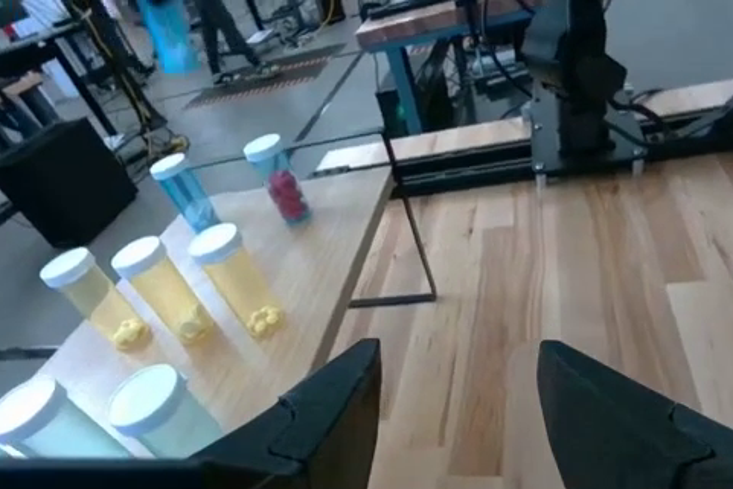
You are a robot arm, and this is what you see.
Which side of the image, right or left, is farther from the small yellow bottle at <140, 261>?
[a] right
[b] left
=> a
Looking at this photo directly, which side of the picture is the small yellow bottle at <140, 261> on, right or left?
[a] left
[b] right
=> a
